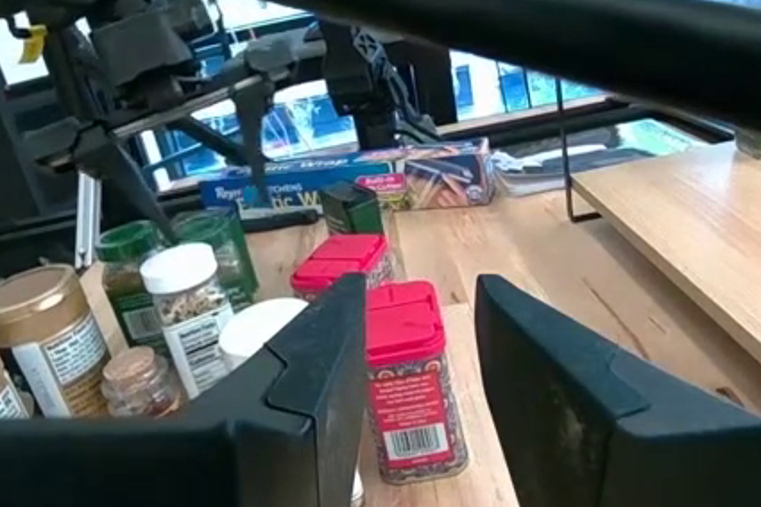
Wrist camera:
Going straight to the lid located at 181,267 from the red-lidded jar located at 416,421, does the wrist move toward the image's right or left side?

left

Which way do you tap the lid located at 181,267, right or left in this view, to close the gap between it and the red-lidded jar located at 416,421?

right

